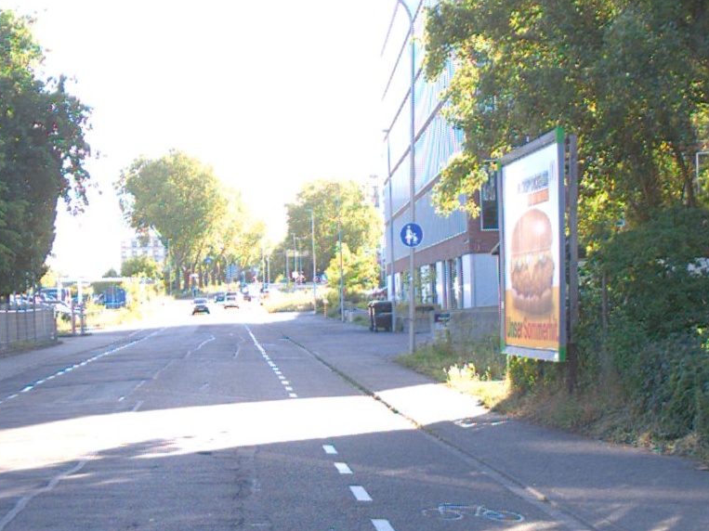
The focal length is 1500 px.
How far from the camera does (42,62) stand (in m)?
54.0

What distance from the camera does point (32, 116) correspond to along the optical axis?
5267cm

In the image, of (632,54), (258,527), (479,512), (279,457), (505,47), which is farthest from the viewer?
(505,47)

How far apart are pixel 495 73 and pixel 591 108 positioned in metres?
1.84

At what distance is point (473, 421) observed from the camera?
70.1 feet

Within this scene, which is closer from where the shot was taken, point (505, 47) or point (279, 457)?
point (279, 457)

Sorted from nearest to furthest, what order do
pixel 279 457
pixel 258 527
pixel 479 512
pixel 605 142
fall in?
pixel 258 527 < pixel 479 512 < pixel 279 457 < pixel 605 142

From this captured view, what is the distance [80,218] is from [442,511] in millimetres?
46146

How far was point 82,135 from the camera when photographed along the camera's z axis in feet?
178

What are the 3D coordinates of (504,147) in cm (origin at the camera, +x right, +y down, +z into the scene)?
(230, -174, 2342)

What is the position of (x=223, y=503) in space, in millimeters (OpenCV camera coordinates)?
(-1038, 1795, 11799)

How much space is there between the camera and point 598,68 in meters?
20.4

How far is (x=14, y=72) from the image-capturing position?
174ft

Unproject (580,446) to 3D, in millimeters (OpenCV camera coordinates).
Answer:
(2425, 1869, 16296)

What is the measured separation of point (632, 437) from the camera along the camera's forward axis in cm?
1605

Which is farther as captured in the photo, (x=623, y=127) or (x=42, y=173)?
(x=42, y=173)

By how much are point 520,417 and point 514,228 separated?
2797 millimetres

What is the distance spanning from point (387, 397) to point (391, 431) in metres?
7.30

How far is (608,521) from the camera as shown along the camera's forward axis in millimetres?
11150

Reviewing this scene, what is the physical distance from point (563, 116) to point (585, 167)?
297cm

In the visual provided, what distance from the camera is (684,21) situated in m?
19.4

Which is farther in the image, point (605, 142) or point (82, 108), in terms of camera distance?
point (82, 108)

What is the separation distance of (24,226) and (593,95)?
30.8 metres
